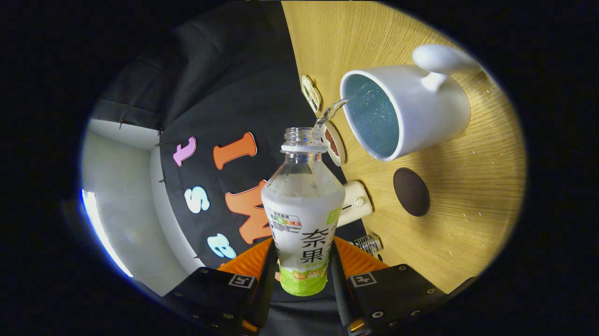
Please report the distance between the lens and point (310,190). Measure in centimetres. About 9.0 cm
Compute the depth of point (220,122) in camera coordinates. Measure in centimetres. About 85.3 cm
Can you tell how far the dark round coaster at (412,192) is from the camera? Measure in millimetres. About 206 mm
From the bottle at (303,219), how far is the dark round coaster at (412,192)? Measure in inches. About 8.5 in
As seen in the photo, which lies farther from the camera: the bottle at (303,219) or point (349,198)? Point (349,198)
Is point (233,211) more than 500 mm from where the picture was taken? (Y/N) Y
